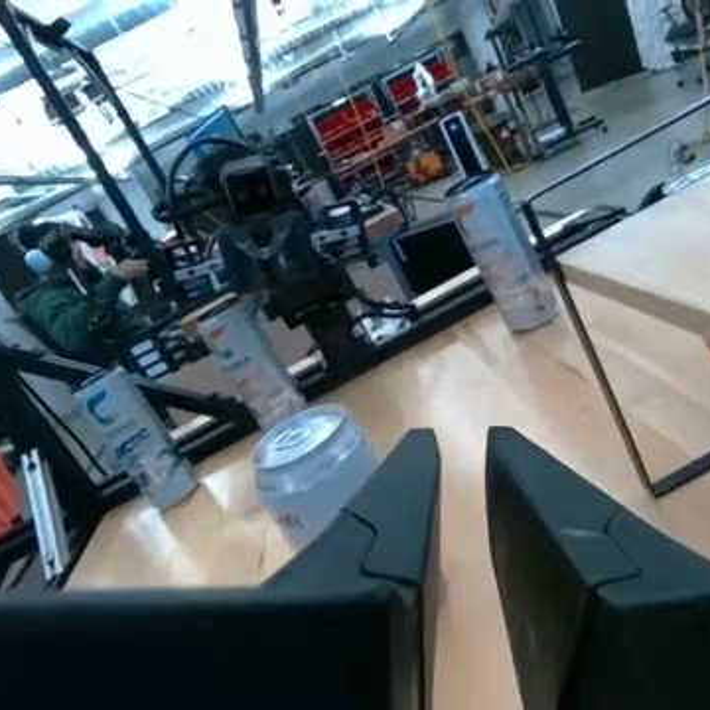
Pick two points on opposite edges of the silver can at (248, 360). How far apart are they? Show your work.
True span ≈ 5.6 cm
Edge pixels: (227, 377), (271, 343)
Span in the image = √((271 - 227)² + (377 - 343)²) = 56 px
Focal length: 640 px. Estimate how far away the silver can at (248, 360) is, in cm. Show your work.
Depth = focal length · true span / span in the image = 640 · 5.6 / 56 = 64.0 cm
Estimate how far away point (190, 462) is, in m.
0.769
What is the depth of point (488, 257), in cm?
62.1
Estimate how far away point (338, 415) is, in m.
0.333
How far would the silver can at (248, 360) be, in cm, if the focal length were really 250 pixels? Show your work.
Depth = focal length · true span / span in the image = 250 · 5.6 / 56 = 25.0 cm
